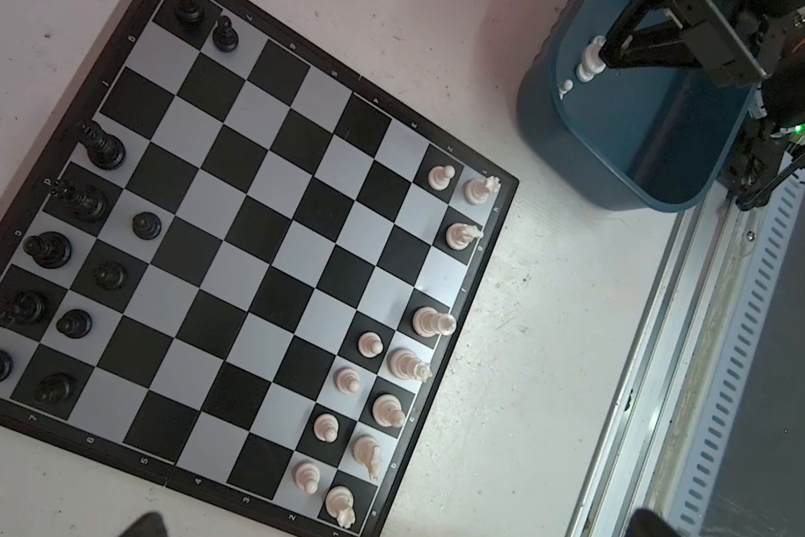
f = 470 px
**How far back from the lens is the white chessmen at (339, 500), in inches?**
12.0 inches

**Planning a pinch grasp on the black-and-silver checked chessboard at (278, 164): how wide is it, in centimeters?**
28.1 centimeters

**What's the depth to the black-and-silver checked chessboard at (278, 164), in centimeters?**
31.3 centimeters

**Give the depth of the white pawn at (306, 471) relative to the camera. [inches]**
11.9 inches

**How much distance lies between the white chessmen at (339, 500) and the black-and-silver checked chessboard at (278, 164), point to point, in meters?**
0.209 meters

